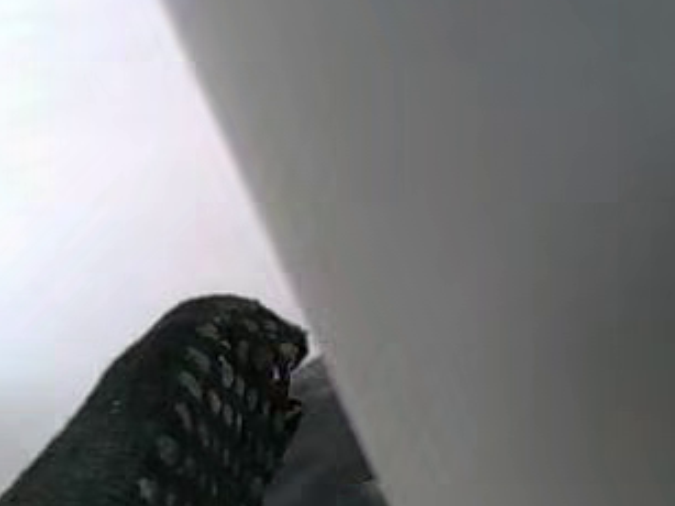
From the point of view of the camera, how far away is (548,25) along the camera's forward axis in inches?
1.84

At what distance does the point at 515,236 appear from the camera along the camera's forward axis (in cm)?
5.1

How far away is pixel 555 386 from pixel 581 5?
23 mm

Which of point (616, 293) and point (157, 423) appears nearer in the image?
point (616, 293)

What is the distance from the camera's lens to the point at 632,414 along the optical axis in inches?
2.09

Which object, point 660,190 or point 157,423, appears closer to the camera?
point 660,190

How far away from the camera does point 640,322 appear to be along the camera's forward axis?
0.166 ft

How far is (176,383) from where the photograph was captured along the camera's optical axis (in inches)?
3.02

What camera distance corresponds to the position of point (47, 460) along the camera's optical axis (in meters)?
0.071

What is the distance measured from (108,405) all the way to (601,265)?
0.143 feet

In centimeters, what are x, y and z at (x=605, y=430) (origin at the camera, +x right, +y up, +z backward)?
(1.7, -1.1, -5.4)

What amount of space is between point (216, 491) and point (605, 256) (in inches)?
1.54

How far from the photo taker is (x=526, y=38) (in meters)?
0.047

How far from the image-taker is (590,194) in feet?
0.161

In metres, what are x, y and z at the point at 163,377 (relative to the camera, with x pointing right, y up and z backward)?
(-0.015, -0.011, -0.077)

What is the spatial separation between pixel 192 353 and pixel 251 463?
11 millimetres

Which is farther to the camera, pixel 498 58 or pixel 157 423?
pixel 157 423

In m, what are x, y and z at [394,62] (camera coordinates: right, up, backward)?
(0.003, 0.011, -0.051)

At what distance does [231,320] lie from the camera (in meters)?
0.090

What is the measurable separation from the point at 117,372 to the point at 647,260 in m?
0.049
